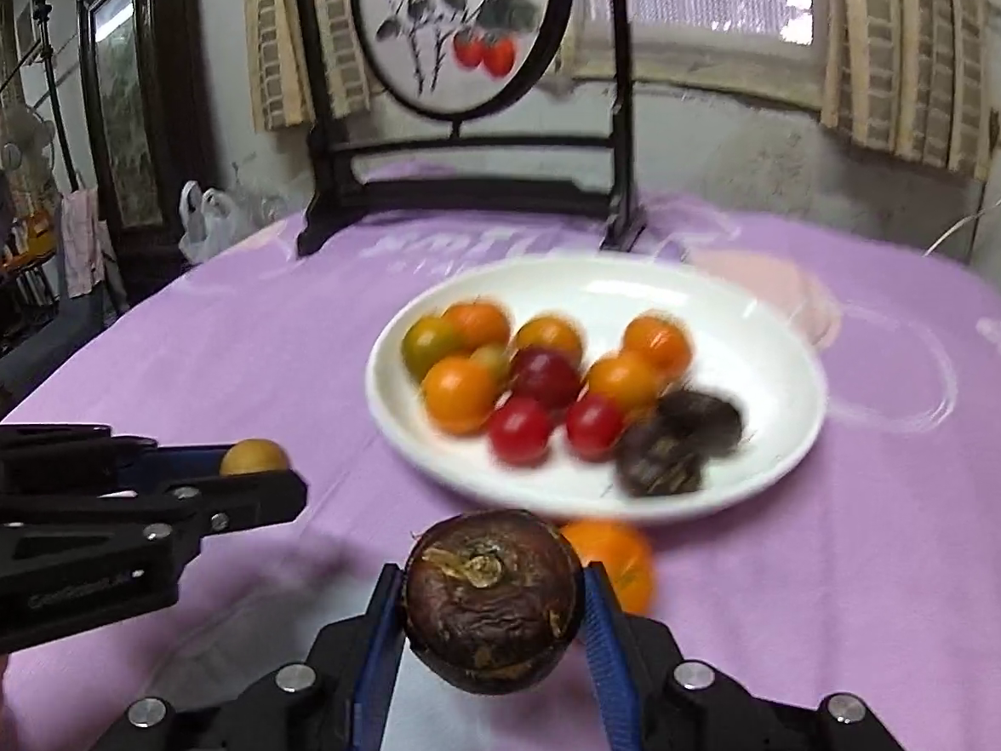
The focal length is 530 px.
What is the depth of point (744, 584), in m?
0.20
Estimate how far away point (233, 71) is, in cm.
110.4
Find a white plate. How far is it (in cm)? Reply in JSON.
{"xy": [752, 356], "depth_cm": 29.6}
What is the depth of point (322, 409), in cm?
30.6
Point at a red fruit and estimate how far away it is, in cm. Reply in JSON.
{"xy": [544, 375], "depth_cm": 25.4}
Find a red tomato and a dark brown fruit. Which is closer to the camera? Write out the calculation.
Red tomato: at (520, 425), depth ~ 23.8 cm
Dark brown fruit: at (492, 582), depth ~ 10.4 cm
Comparison: 10.4 < 23.8
Answer: dark brown fruit
